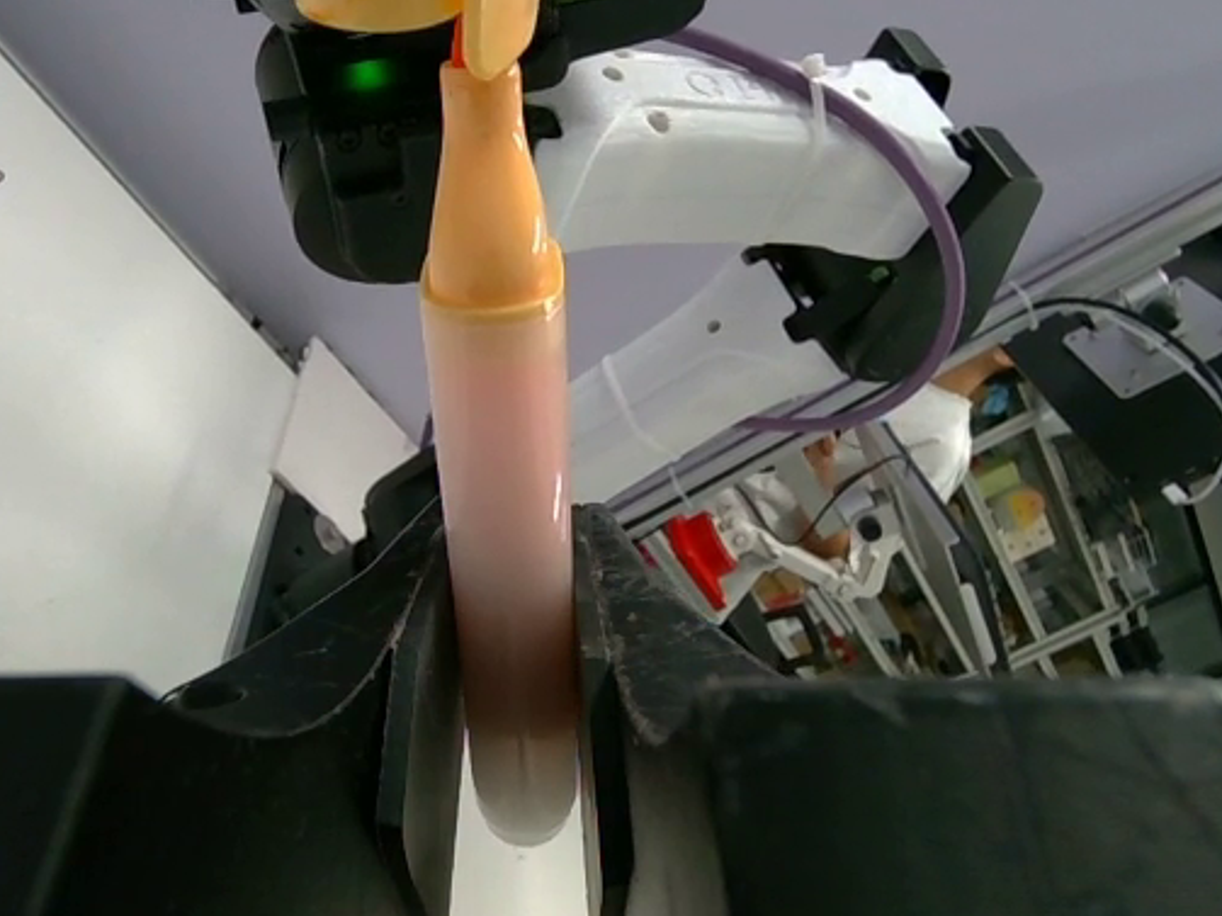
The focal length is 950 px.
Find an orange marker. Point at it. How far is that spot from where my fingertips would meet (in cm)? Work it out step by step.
Where the fingertips would meet: pixel (521, 516), depth ≈ 14.9 cm
Orange marker: pixel (494, 326), depth ≈ 9.0 cm
Ahead = object depth - fingertip depth = 9.0 - 14.9 = -5.9 cm
Right of the fingertips ≈ 0.0 cm
Down from the fingertips ≈ -2.4 cm
Straight-line distance = sqrt(ahead^2 + right^2 + down^2) = sqrt((-5.9)^2 + 0.0^2 + (-2.4)^2) = 6.4 cm
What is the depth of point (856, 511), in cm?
98.3
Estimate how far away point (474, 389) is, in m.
0.093
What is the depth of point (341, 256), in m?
0.256
